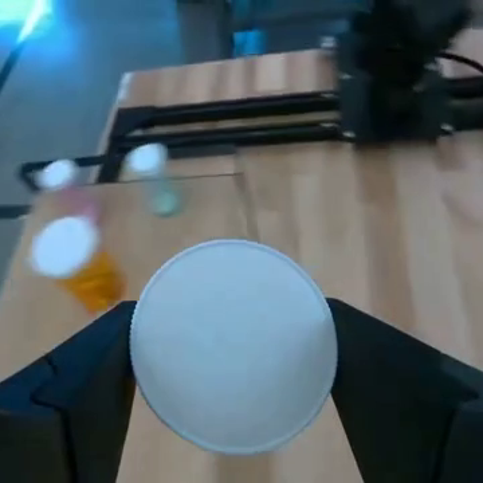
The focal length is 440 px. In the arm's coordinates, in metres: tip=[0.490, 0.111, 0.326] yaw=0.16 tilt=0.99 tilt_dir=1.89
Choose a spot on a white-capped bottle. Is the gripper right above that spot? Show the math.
White-capped bottle: pixel (235, 341)
Spot straight below the gripper: (226, 321)
Gap right in the picture ≈ 0.003 m
Gap up in the picture ≈ -0.011 m
Picture right, in the arm's axes = (cos(yaw), sin(yaw)) = (cos(0.16), sin(0.16)) = (0.987, 0.159)
Picture up, in the arm's axes = (-sin(yaw), cos(yaw)) = (-0.159, 0.987)
Move = gap right * picture right + gap up * picture up = 0.003 * (0.987, 0.159) + (-0.011) * (-0.159, 0.987) = (0.005, -0.010) m
Target = tip + move = (0.490, 0.111) + (0.005, -0.010) = (0.495, 0.101) m
Distance to move = sqrt(0.005^2 + (-0.010)^2) = 0.011 m
Lined up (within 0.02 m)? 0.011 < 0.02, so yes
